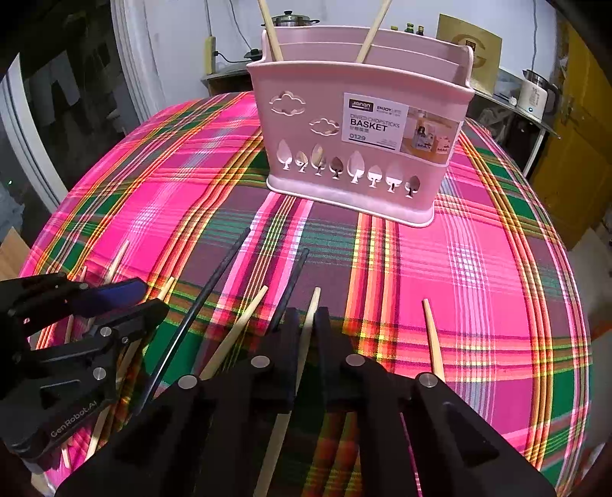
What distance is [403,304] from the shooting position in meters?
0.127

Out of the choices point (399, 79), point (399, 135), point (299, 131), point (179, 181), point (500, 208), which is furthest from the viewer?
point (179, 181)

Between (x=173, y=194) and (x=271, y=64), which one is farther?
(x=173, y=194)

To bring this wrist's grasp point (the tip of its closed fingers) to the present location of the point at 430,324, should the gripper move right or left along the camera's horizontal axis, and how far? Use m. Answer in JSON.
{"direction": "right", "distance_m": 0.070}

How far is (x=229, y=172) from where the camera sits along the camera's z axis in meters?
0.217

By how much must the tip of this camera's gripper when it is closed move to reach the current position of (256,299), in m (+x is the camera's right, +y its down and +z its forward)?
(-0.029, -0.012, 0.003)

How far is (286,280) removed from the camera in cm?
14.2

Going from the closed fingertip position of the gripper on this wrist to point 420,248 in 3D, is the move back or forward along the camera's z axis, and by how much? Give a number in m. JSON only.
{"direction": "forward", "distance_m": 0.020}

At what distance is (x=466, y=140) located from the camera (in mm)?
263

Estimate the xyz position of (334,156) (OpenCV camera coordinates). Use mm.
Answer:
(21, -69, 151)

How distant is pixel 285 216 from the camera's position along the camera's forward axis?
0.568 ft

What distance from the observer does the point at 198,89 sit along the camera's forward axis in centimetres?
91.5

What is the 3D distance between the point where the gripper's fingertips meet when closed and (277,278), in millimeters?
32

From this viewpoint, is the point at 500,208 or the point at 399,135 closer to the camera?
the point at 399,135

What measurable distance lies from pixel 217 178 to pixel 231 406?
0.681ft

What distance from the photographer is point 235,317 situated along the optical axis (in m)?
0.129

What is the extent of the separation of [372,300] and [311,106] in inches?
4.87

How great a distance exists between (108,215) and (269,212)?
0.667 ft

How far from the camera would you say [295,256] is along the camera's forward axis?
0.152 meters

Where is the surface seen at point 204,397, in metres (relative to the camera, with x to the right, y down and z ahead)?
(-0.032, 0.046, 0.062)

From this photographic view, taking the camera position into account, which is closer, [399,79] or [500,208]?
[399,79]

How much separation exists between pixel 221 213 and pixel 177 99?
1136 millimetres

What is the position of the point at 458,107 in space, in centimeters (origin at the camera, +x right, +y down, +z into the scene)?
(8.4, -8.1, 8.8)

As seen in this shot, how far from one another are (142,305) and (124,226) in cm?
12.4

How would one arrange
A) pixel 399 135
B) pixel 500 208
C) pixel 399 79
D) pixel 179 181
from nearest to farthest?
pixel 399 79 < pixel 399 135 < pixel 500 208 < pixel 179 181

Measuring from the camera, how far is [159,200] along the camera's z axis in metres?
0.201
